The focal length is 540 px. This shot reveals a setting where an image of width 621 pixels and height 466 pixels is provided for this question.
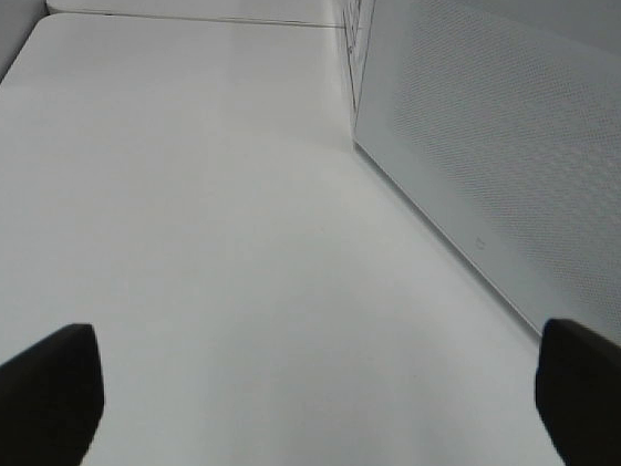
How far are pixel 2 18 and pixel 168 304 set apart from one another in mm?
396

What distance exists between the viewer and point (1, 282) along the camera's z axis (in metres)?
0.380

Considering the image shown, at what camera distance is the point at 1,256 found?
396 millimetres

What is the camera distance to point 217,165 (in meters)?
0.474

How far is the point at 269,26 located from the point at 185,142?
0.231 metres

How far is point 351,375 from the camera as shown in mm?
345

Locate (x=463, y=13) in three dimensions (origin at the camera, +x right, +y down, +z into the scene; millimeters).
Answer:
(93, -134, 330)

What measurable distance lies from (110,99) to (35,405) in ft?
1.597

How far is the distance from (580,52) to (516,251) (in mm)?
137

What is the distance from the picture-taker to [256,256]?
0.405m

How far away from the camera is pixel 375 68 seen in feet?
1.423

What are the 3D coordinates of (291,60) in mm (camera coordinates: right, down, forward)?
(-21, -190, 596)

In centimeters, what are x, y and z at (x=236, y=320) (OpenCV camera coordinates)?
(-4.9, 5.8, 36.7)

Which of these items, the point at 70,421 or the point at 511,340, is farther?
the point at 511,340

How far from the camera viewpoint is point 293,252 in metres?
0.410

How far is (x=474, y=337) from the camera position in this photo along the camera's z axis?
0.367 metres

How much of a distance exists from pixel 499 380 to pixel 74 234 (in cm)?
31.6

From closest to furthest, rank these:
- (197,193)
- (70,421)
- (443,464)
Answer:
(70,421)
(443,464)
(197,193)

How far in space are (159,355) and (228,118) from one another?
0.832ft

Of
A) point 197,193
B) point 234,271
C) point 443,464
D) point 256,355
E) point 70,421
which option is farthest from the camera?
point 197,193

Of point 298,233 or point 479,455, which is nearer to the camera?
point 479,455

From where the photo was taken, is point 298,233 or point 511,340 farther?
point 298,233

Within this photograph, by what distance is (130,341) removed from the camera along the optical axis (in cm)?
35.4
